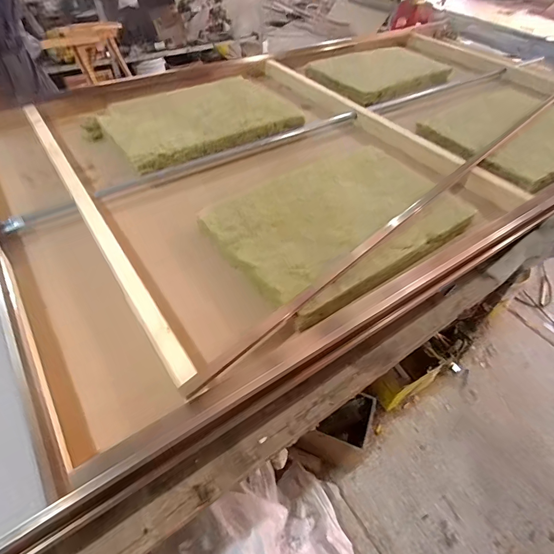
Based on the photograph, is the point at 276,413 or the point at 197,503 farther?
the point at 276,413

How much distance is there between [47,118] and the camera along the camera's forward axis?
102.2cm

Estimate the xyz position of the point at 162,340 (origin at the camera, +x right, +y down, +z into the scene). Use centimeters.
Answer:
(-15.0, 8.3, 47.8)

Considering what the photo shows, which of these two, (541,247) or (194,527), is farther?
(194,527)

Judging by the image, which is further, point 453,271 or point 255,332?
point 453,271

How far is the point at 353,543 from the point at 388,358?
2.857 feet

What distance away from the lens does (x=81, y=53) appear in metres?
2.330

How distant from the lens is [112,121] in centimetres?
86.9

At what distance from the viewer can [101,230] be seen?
0.613 m

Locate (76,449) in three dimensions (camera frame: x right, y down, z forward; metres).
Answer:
(-0.233, 0.201, 0.427)

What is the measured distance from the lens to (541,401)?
1.540 metres

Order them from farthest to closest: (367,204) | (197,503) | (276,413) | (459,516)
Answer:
(459,516) > (367,204) > (276,413) > (197,503)

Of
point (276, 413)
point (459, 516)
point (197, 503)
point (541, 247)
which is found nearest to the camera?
point (197, 503)

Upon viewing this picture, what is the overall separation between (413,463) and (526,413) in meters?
0.561

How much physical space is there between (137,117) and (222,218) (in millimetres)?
434

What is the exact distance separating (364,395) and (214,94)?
1.048 meters

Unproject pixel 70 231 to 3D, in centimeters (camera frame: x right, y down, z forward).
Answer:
(-38.4, -8.5, 68.3)

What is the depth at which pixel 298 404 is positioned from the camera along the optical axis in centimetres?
55.8

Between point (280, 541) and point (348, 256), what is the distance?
2.962 feet

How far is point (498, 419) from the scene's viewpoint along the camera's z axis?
1460 millimetres

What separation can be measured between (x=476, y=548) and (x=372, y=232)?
46.15 inches

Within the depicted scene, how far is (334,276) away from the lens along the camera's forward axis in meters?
0.554

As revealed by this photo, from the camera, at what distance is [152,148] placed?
0.807 m
